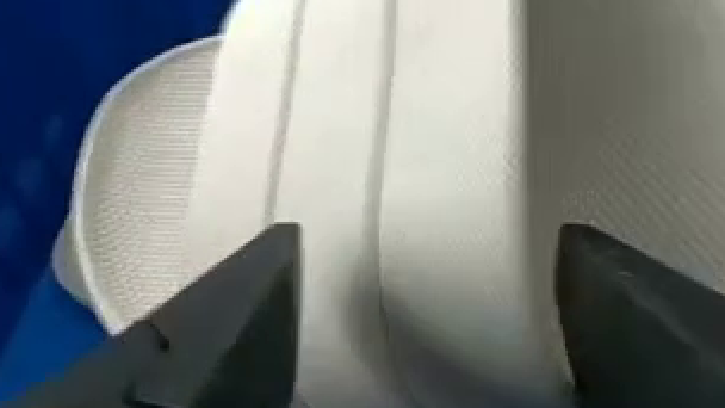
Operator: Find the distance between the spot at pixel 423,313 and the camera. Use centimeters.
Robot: Its depth is about 11.3 cm.
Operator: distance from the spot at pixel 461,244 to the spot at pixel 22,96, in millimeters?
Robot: 354 mm or so.
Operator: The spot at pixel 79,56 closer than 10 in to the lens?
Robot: No
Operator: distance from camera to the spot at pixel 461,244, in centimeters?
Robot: 10.6 cm or so.
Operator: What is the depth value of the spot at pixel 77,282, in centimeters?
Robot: Roughly 42.3 cm from the viewpoint.
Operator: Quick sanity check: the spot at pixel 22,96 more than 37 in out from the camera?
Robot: No
